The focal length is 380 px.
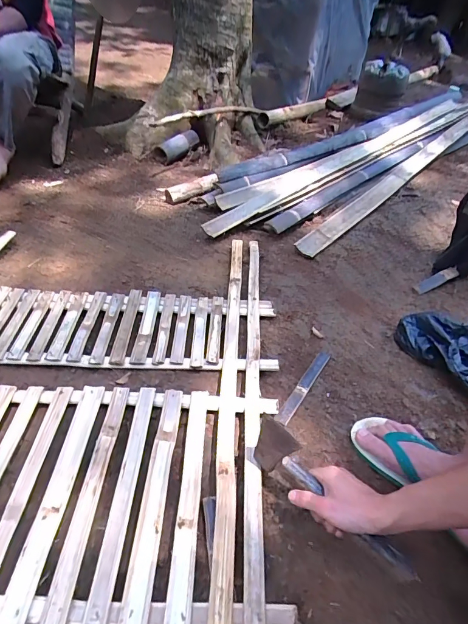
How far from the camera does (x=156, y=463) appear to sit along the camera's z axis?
0.61m

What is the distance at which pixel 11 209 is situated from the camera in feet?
4.16

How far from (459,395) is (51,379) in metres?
0.81

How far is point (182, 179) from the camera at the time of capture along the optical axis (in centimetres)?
156.3

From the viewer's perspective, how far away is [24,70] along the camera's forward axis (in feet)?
3.98

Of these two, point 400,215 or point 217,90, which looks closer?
point 400,215

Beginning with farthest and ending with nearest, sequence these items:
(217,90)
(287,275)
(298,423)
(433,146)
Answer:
(217,90), (433,146), (287,275), (298,423)

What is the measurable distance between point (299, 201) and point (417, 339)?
0.60 meters

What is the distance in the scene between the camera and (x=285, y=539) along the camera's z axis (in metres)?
0.57

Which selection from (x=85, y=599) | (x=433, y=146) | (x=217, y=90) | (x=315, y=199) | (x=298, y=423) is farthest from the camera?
(x=217, y=90)

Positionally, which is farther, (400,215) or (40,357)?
(400,215)

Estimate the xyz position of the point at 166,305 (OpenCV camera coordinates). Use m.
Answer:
(-0.157, -0.016, 0.891)

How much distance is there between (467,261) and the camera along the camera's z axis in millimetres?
1018

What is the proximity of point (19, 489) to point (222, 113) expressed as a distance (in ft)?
5.26

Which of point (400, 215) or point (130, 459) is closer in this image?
point (130, 459)

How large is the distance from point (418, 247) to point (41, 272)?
106.6 centimetres

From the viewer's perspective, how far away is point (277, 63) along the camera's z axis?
208.7 cm

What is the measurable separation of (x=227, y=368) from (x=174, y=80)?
152.3cm

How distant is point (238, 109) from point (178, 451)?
5.318 ft

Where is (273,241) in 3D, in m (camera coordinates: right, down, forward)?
(0.118, -0.211, 1.155)

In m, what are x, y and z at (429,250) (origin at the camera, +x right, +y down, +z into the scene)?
(0.584, -0.184, 1.150)

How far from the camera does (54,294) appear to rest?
890mm

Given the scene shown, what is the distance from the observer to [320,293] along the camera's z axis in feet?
3.25
